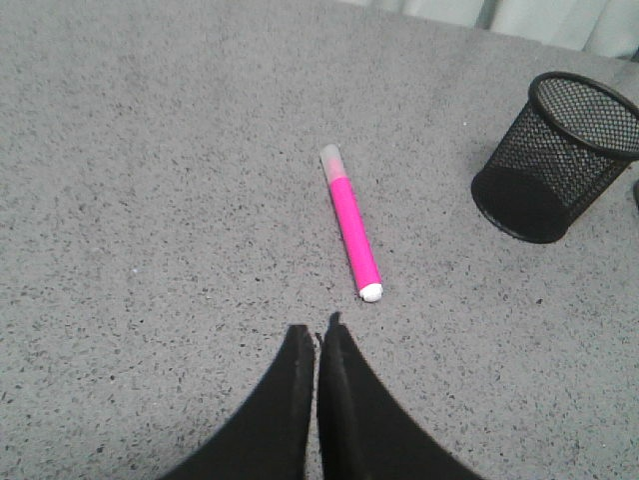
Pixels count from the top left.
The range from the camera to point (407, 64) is 51.4cm.
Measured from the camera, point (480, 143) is 45.1cm away.
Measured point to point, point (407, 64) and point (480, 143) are 12.4cm apart.
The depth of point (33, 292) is 26.6cm.
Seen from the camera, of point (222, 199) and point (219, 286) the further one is point (222, 199).
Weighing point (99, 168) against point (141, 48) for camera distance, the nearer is point (99, 168).
